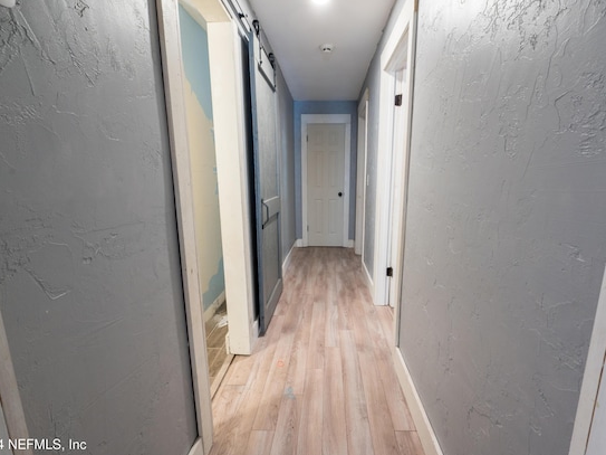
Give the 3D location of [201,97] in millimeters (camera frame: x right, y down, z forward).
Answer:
(-832, -1079, 2291)

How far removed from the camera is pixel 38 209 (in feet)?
1.73

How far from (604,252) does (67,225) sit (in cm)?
98

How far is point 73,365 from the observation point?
1.96ft

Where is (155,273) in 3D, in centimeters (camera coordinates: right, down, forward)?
(-45, 14, 87)

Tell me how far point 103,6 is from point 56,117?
12.3 inches

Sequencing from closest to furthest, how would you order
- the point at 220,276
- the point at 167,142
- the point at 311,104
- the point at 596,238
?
the point at 596,238
the point at 167,142
the point at 220,276
the point at 311,104

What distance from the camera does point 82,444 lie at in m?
0.63

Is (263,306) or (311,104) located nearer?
(263,306)

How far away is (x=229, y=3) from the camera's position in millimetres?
1430

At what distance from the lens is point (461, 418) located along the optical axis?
0.84 metres

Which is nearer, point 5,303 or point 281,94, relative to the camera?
point 5,303

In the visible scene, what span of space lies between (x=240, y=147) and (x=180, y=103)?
65 centimetres

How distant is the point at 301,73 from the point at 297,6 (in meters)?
1.29

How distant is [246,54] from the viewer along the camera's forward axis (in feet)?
5.69

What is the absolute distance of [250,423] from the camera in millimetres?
1342

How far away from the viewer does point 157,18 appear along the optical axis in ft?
2.79

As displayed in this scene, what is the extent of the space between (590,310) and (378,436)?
3.86 feet

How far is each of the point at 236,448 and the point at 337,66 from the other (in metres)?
3.29

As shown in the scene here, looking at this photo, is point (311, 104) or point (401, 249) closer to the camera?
point (401, 249)

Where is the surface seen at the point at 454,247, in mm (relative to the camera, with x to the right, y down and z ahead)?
(528, 69, 892)

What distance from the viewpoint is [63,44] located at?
564 millimetres

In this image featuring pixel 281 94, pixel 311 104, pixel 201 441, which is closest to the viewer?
pixel 201 441
